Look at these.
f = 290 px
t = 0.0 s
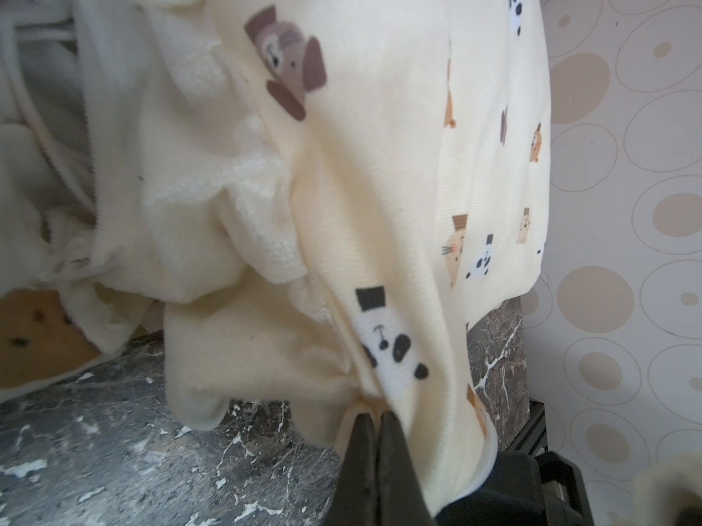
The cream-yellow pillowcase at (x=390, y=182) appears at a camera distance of 7.8 centimeters.
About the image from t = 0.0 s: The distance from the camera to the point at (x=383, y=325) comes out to 8.2 centimeters.
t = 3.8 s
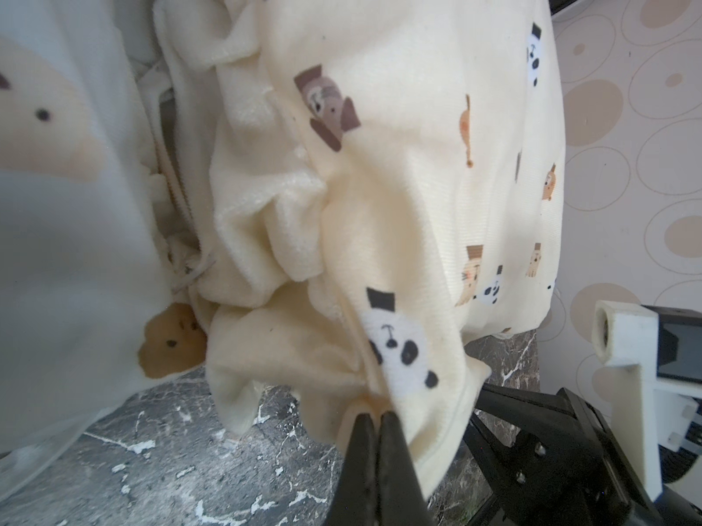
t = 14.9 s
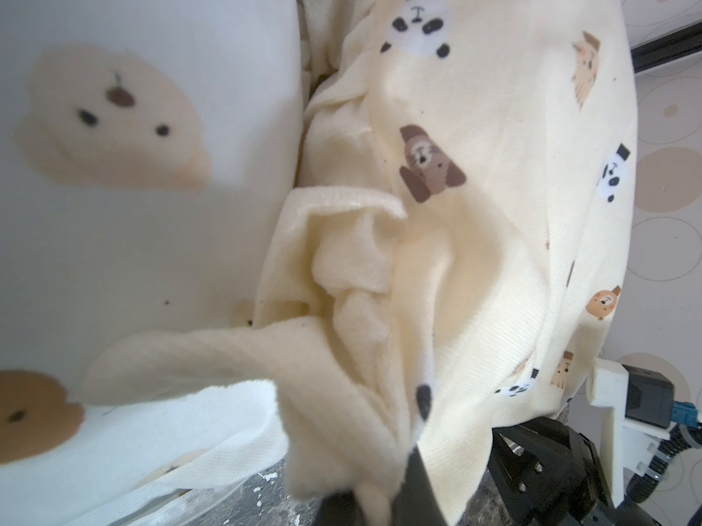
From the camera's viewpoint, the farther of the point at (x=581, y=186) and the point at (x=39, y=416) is the point at (x=581, y=186).
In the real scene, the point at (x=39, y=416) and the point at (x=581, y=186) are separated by 24.5 centimeters, point to point.
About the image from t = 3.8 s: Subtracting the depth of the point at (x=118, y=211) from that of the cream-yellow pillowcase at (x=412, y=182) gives -2.1 centimeters.
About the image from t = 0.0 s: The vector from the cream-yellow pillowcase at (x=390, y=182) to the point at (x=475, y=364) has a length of 35.9 centimeters.
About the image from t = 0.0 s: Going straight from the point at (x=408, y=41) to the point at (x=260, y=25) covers 4.4 centimeters.
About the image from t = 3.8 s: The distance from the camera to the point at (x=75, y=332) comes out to 11.0 centimeters.
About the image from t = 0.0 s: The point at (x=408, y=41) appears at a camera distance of 8.9 centimeters.
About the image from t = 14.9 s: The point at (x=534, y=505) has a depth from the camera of 23.0 centimeters.
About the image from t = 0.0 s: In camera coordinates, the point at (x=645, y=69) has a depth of 41.5 centimeters.
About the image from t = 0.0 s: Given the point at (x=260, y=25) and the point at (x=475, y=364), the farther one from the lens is the point at (x=475, y=364).
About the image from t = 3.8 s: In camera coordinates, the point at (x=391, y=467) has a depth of 7.0 centimeters.
